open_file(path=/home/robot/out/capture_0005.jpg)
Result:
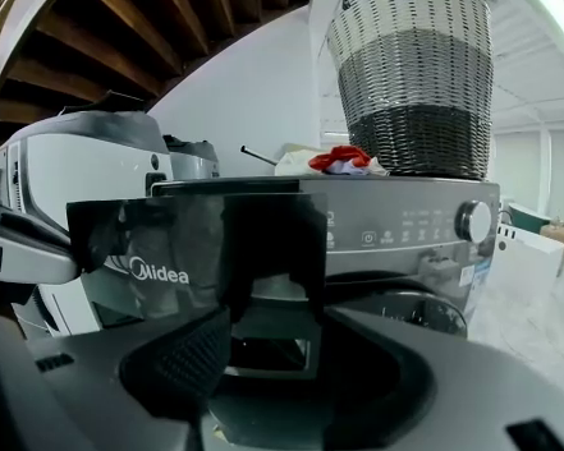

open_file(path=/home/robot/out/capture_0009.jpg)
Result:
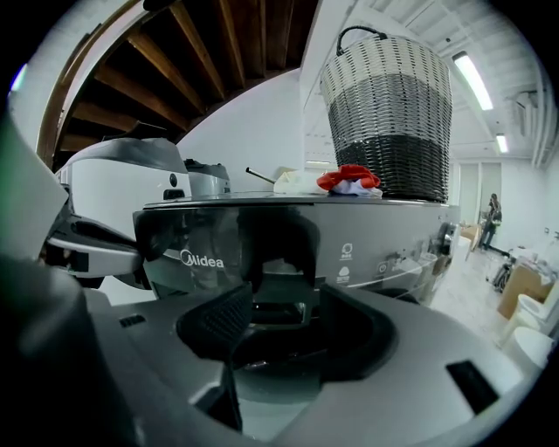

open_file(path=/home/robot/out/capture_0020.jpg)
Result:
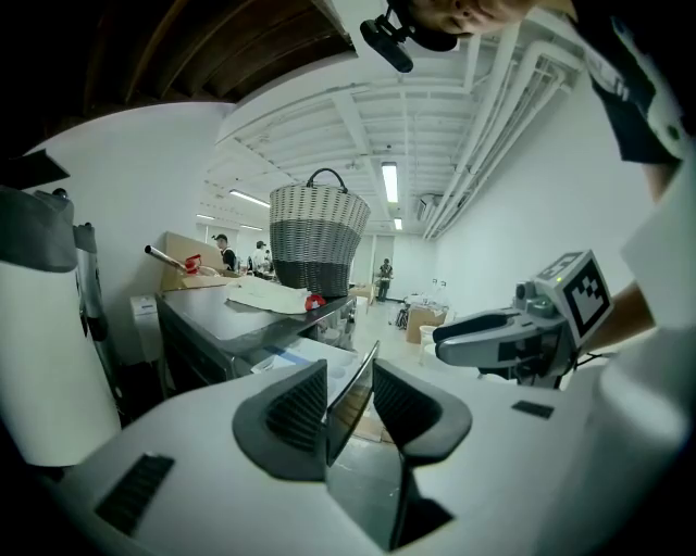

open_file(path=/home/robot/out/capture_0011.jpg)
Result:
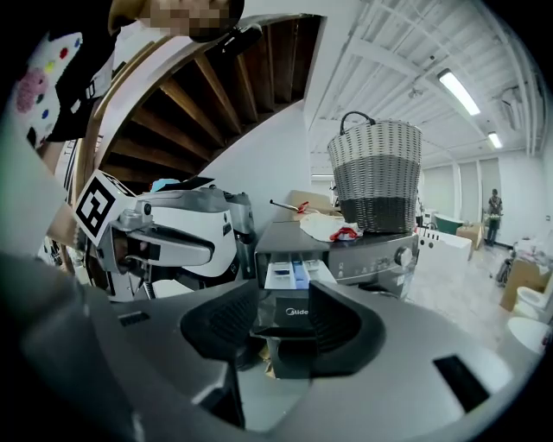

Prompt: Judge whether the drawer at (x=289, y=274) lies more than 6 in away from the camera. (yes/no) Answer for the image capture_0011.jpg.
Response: yes

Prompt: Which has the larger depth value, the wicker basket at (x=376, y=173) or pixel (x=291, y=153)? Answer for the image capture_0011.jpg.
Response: pixel (x=291, y=153)

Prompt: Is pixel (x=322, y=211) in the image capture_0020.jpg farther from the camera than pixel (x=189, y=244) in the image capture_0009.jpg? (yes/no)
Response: yes

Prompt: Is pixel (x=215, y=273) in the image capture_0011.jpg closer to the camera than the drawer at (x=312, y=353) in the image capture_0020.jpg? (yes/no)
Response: no

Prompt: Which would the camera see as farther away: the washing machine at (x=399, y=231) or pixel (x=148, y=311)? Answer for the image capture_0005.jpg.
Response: the washing machine at (x=399, y=231)

